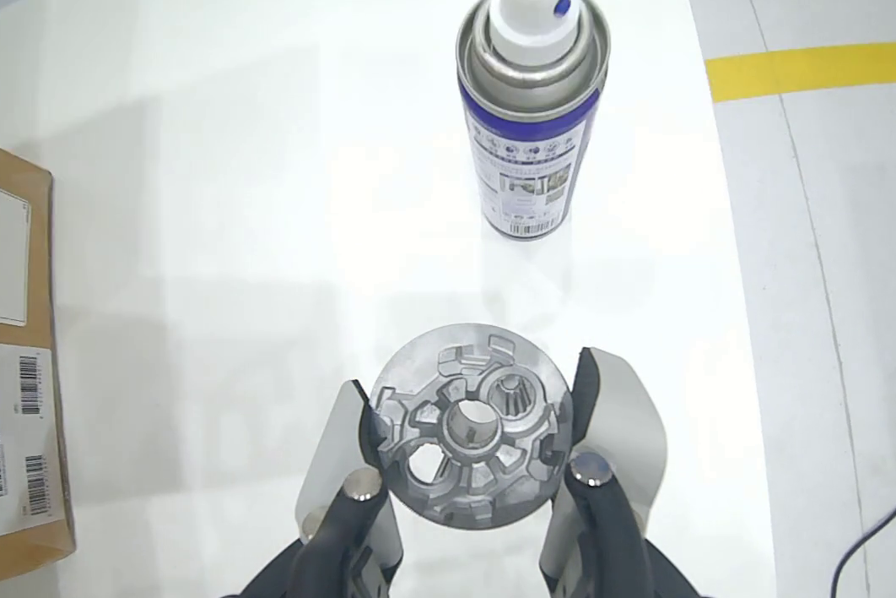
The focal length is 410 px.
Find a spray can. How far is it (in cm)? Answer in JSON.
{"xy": [531, 48], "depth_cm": 9.9}
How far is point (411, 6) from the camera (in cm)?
21.0
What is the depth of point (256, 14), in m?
0.215
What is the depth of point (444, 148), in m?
0.209
